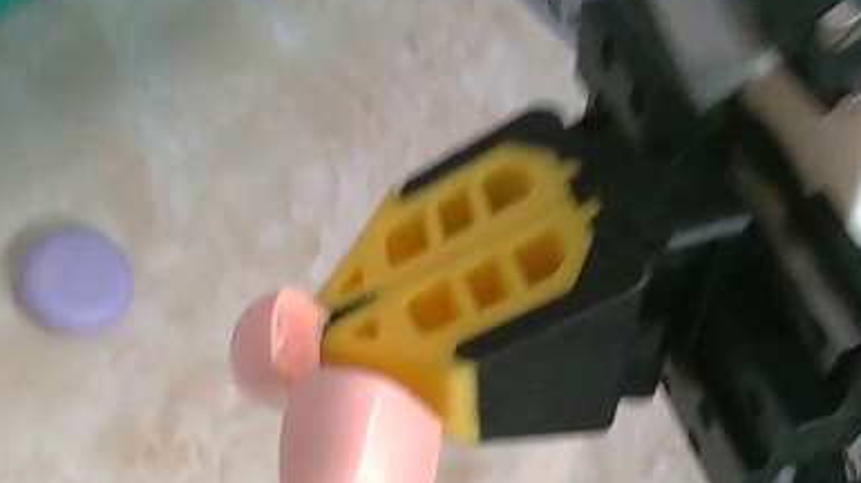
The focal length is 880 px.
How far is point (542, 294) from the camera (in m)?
0.166
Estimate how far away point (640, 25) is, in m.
0.185
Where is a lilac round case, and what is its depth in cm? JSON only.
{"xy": [74, 278], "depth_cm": 38.3}
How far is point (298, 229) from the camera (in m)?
0.472
